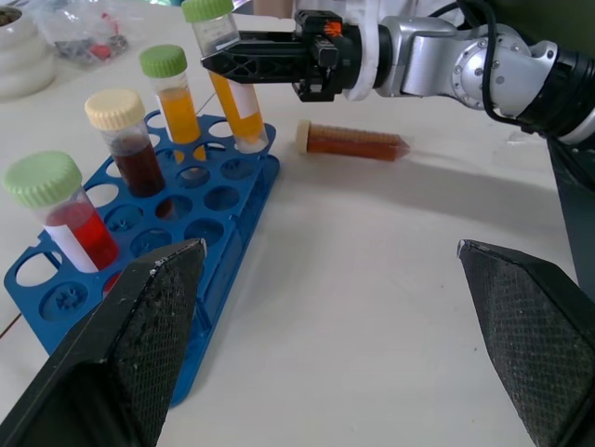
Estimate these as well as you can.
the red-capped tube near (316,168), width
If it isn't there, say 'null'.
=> null
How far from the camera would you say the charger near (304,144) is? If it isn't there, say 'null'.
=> null
